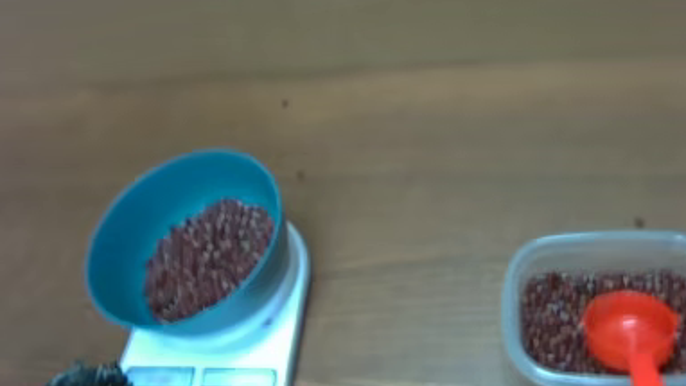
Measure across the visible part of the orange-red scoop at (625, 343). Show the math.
True size ≈ 5.6 cm
Endpoints: (585, 338), (670, 350)
Apparent size = √((670 − 585)² + (350 − 338)²) = 86 px
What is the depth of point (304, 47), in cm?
68.9
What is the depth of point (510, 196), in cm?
56.0
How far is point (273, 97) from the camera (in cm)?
70.6
